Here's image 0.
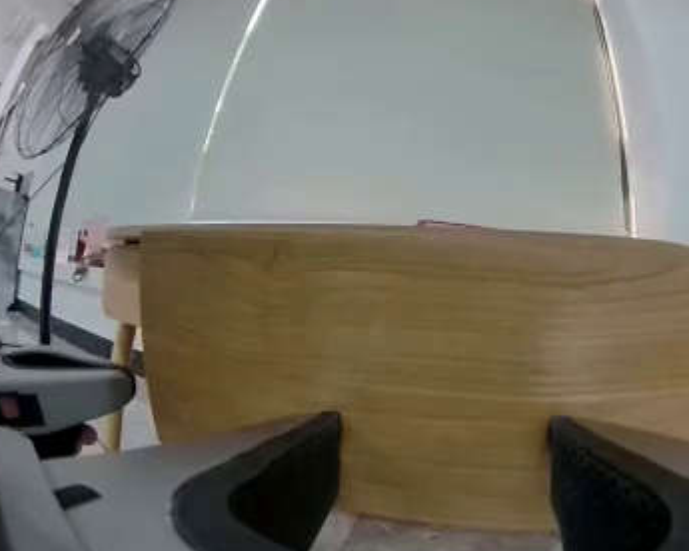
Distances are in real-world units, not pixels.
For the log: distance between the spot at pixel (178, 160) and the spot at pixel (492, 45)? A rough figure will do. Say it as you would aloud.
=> one thousand four hundred ninety millimetres
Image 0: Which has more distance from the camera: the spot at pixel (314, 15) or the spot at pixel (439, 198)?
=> the spot at pixel (314, 15)
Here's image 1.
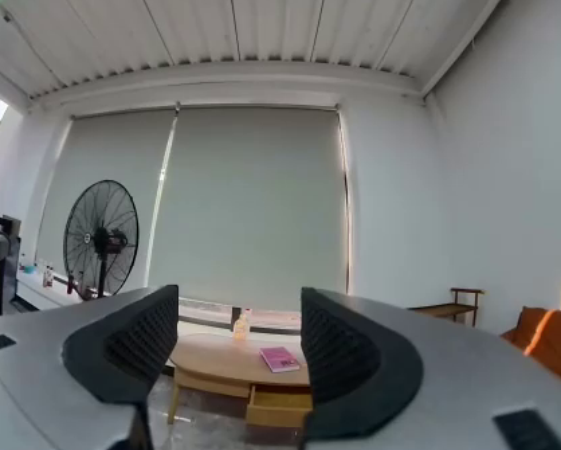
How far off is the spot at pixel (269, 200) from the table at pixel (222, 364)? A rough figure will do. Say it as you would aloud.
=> one thousand two hundred fifty-nine millimetres
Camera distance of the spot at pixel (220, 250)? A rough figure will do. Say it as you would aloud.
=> one thousand six hundred seventy-one millimetres
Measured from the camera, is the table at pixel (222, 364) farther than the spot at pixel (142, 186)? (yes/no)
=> no
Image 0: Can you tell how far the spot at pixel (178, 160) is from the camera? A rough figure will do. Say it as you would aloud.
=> one thousand four hundred twelve millimetres
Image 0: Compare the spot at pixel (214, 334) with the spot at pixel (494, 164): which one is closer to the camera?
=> the spot at pixel (214, 334)
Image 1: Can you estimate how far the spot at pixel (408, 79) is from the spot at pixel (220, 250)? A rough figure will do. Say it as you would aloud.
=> two thousand six hundred forty-two millimetres
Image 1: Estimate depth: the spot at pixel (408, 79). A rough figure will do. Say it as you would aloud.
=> one thousand seven hundred ninety-five millimetres
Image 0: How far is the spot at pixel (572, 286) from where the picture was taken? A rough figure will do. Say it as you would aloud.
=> two hundred ten millimetres
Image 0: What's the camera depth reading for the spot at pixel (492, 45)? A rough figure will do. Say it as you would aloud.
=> nine hundred twenty-nine millimetres
